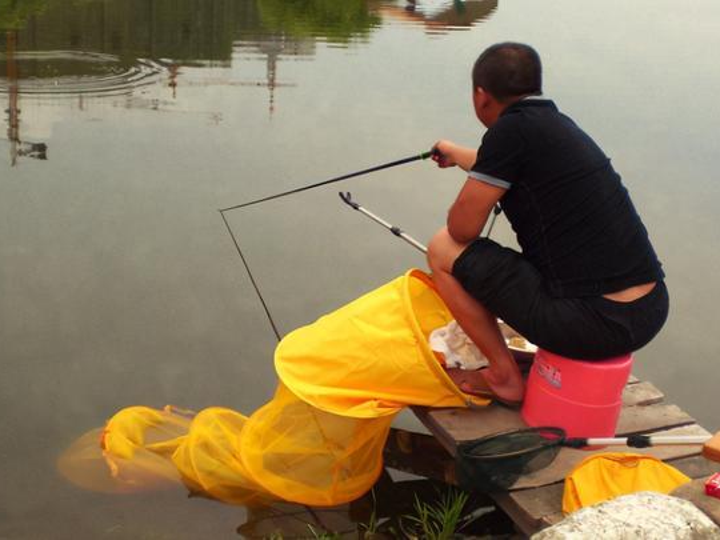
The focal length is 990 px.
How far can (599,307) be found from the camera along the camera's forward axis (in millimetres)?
3212

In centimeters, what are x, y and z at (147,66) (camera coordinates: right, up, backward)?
(-218, 209, -1014)

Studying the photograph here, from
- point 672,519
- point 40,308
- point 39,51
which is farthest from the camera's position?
point 39,51

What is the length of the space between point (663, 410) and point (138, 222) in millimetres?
3368

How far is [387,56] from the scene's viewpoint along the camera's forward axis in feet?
38.7

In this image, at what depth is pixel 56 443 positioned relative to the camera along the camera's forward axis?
387 centimetres

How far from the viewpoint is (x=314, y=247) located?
19.1ft

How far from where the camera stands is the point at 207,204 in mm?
6295

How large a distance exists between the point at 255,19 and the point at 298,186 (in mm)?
8065

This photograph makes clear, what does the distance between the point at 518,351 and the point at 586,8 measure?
52.7 feet

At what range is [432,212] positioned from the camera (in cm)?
645

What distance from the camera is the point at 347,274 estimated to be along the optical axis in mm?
5528

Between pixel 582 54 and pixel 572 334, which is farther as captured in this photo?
pixel 582 54

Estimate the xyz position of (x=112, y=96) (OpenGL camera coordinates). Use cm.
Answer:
(-215, 151, -862)

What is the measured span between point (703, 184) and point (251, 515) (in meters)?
5.27

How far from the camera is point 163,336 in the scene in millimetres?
4720

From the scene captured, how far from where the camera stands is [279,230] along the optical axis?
19.8 feet

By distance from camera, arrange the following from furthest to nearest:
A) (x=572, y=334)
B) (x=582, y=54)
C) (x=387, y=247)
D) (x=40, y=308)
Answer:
(x=582, y=54) → (x=387, y=247) → (x=40, y=308) → (x=572, y=334)

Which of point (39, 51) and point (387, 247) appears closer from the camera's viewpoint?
point (387, 247)

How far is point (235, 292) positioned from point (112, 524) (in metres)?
1.93

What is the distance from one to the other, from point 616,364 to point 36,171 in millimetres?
4532

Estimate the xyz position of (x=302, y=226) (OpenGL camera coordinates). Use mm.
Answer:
(-358, 272, -6109)

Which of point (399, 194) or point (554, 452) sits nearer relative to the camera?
point (554, 452)
